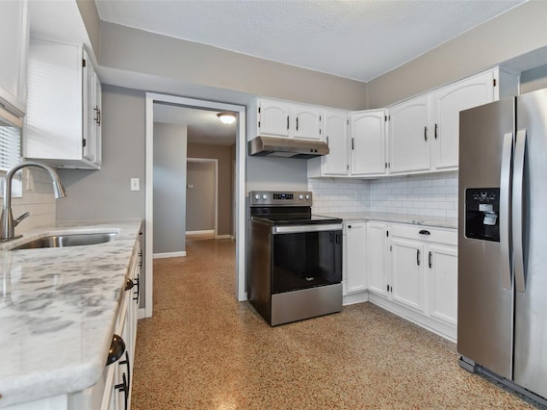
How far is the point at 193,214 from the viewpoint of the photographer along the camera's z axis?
7958 mm

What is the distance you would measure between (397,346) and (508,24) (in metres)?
2.51

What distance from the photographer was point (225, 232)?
7.79 meters

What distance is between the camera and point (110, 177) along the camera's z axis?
259cm

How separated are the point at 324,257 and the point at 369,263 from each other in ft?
1.87

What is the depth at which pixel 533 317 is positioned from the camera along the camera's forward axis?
152 centimetres

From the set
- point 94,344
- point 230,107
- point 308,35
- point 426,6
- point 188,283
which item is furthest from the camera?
point 188,283

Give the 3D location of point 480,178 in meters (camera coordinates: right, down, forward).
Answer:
(1.30, -0.17, 1.77)

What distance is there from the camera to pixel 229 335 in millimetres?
2347

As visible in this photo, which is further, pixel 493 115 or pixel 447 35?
pixel 447 35

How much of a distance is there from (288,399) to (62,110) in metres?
2.21

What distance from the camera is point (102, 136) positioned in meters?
2.57

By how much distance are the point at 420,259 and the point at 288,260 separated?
1133 millimetres

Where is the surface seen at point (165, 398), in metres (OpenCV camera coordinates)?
(-0.61, 1.09, 1.63)

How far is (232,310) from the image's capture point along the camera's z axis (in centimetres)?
285

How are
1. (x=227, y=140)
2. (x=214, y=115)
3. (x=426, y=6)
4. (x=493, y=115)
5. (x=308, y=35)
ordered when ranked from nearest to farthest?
(x=493, y=115) < (x=426, y=6) < (x=308, y=35) < (x=214, y=115) < (x=227, y=140)

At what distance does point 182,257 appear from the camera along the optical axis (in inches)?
208

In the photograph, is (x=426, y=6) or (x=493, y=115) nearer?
(x=493, y=115)

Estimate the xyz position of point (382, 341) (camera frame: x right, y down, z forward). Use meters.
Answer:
(0.86, 1.07, 2.24)

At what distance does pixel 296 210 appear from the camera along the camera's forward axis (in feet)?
10.4

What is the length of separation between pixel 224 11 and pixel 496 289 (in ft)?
8.54

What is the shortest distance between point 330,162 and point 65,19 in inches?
92.7

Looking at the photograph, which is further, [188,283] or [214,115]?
[214,115]
